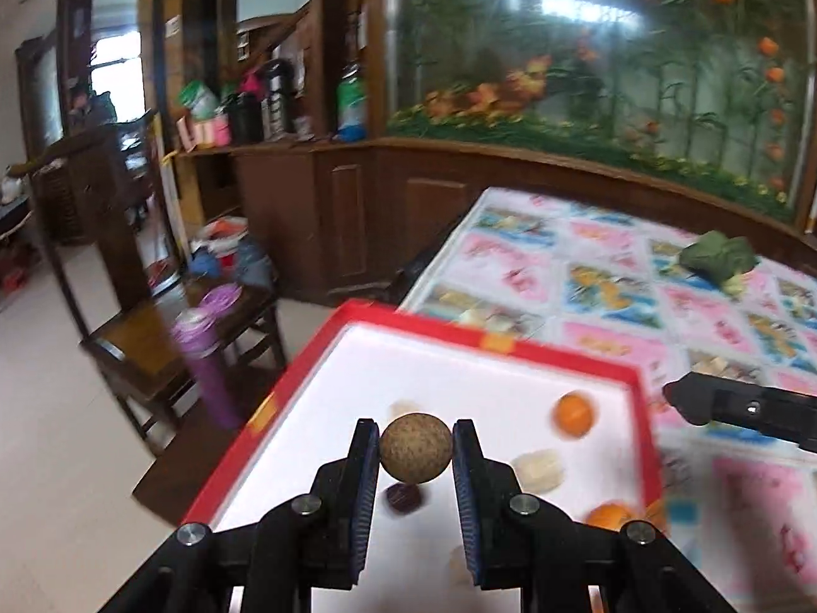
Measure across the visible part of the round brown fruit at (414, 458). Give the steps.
Actual span: about 2.2 cm
Edges: (413, 484), (418, 413)
Span in the image = sqrt((418 - 413)^2 + (484 - 413)^2) = 71 px
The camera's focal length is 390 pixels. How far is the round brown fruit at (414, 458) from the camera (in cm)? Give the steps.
Depth = focal length * actual span / span in the image = 390 * 2.2 / 71 = 12.1 cm
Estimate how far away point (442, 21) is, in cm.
110.0
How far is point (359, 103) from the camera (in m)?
1.293
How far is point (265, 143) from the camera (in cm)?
141.2
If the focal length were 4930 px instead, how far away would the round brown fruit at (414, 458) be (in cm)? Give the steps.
Depth = focal length * actual span / span in the image = 4930 * 2.2 / 71 = 152.8 cm
